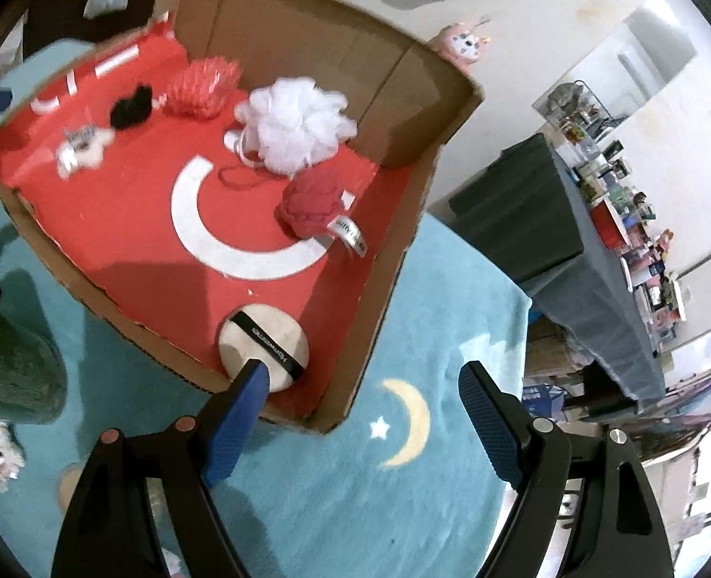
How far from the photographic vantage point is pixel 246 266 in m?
0.187

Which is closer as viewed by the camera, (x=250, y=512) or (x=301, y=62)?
(x=250, y=512)

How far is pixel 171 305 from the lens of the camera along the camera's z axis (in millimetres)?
153

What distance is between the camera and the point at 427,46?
17.4cm

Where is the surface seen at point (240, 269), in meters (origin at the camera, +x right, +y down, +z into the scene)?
(-0.077, -0.013, 0.184)

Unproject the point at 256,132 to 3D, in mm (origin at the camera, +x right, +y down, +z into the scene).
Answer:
(-80, -125, 200)

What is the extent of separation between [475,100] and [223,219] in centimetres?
21.6

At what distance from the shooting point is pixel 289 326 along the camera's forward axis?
17.4 centimetres

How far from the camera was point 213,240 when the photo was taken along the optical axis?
183 mm

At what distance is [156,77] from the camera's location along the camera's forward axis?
20.2 centimetres

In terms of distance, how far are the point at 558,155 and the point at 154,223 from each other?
1129mm

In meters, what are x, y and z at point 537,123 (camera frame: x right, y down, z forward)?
(0.679, -0.621, 0.804)

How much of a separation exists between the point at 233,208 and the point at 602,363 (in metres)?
1.079

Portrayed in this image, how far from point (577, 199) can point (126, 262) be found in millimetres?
958

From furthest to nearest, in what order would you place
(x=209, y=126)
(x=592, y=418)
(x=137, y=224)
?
(x=592, y=418), (x=209, y=126), (x=137, y=224)

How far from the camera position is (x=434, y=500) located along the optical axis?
17.4 cm

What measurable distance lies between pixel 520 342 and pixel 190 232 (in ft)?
1.062

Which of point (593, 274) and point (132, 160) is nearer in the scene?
point (132, 160)

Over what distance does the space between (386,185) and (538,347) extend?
1.158 meters

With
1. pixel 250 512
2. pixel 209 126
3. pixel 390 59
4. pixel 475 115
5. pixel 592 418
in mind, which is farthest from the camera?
pixel 592 418

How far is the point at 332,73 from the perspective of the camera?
8.68 inches

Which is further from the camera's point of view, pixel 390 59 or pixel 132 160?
pixel 390 59

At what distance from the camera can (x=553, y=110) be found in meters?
0.733
